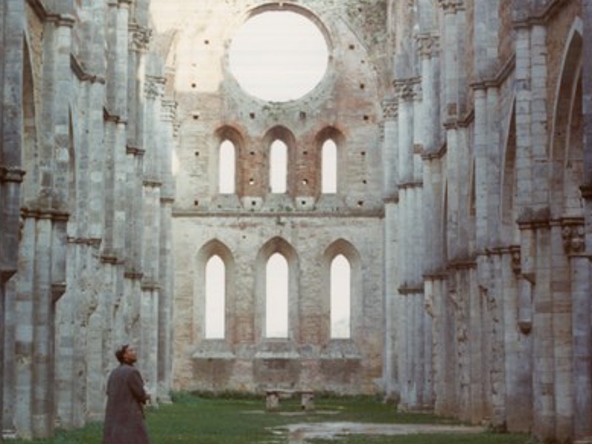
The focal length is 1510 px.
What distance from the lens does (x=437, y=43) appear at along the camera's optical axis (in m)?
38.9

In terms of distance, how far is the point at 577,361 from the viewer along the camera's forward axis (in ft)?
72.9

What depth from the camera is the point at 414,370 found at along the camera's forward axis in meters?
40.8

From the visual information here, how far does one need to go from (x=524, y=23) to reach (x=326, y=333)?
27230 millimetres

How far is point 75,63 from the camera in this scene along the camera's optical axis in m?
28.4

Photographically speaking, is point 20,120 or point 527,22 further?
point 527,22

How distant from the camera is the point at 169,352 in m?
46.7

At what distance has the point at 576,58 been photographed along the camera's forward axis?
76.1 ft

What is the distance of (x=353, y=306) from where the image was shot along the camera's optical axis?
51.4m

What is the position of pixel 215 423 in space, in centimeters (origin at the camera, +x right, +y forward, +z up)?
(-158, 2969, -395)

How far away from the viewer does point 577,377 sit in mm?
22189

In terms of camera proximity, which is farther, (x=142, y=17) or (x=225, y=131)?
(x=225, y=131)

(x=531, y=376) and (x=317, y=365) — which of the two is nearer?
(x=531, y=376)

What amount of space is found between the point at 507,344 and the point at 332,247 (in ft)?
80.5

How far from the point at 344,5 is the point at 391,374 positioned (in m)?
13.3

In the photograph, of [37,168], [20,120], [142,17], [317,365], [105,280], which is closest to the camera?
[20,120]

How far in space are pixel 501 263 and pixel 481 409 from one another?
14.7ft

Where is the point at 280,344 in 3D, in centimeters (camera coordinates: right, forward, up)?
(-51, 5109, -413)

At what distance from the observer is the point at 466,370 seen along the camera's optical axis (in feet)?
105

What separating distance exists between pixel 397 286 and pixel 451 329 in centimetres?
956

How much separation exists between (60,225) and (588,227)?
9181 millimetres

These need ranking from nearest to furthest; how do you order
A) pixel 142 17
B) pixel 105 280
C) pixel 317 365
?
1. pixel 105 280
2. pixel 142 17
3. pixel 317 365

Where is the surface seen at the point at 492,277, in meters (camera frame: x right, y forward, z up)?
(3.70, 28.60, -1.05)
